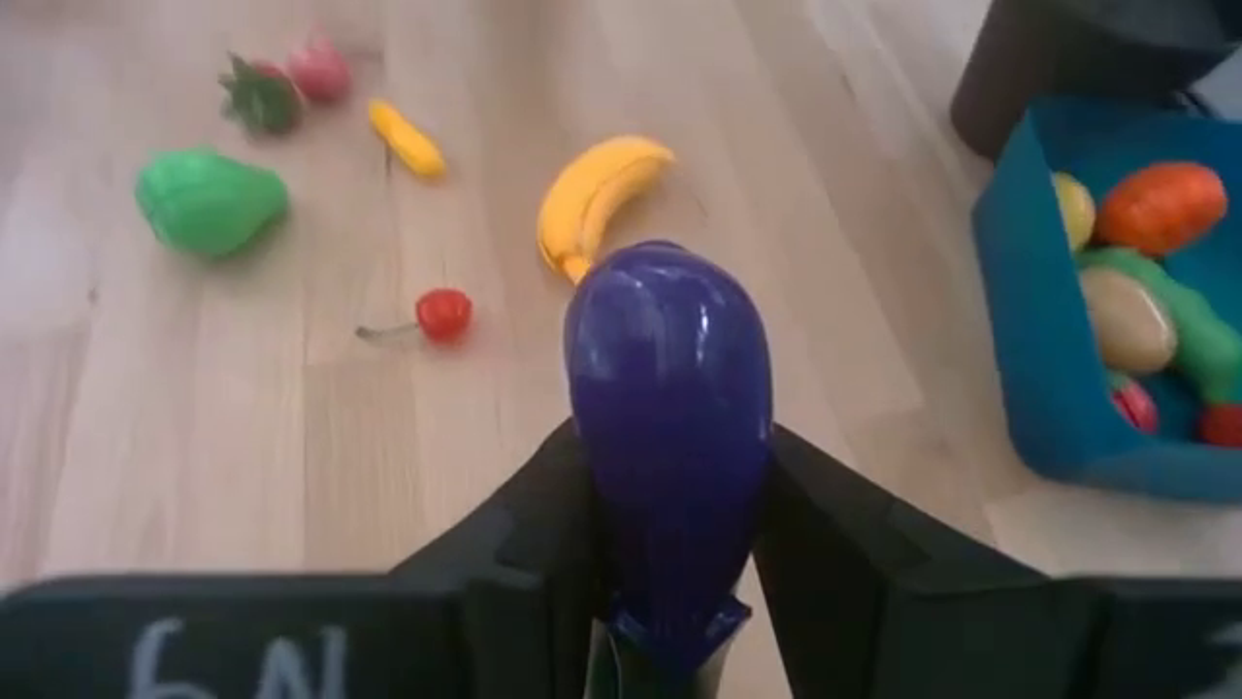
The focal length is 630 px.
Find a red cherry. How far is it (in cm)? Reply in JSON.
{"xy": [441, 307], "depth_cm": 28.2}
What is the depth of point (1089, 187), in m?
0.350
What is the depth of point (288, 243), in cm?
31.9
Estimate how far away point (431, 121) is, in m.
0.368
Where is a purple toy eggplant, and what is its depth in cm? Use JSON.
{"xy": [666, 342], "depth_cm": 7.8}
